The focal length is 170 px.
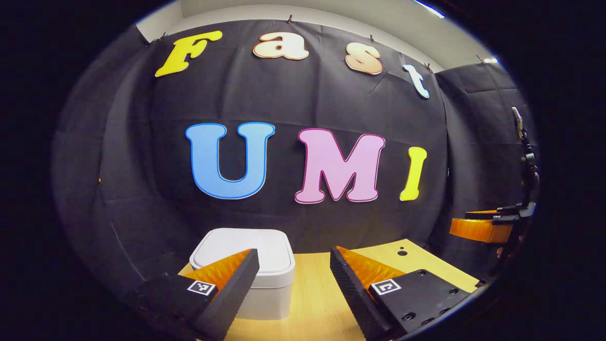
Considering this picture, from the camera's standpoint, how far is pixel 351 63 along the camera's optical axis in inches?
22.62

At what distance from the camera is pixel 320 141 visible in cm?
59.9

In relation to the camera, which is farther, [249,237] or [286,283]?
[249,237]

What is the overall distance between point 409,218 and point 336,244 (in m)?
0.435

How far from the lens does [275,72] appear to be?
0.535 meters

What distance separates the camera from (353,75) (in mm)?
580

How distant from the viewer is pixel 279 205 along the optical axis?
62.0cm

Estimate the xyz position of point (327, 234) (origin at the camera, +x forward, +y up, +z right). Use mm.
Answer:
(673, -319, 112)

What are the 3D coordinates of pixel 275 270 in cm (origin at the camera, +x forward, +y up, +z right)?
(22.9, -19.4, -4.5)

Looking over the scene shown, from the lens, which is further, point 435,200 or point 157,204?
point 435,200

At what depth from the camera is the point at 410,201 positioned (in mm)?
696

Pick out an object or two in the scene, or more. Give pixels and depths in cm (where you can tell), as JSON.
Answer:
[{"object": "black cloth wall", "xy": [295, 97], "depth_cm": 56.4}, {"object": "wooden table", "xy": [321, 313]}]

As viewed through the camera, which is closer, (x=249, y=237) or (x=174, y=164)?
(x=249, y=237)

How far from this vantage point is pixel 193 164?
524 millimetres

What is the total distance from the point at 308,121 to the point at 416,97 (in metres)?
0.621

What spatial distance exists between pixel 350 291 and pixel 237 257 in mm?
100

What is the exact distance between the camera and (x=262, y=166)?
575 mm

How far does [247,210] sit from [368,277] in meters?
0.594
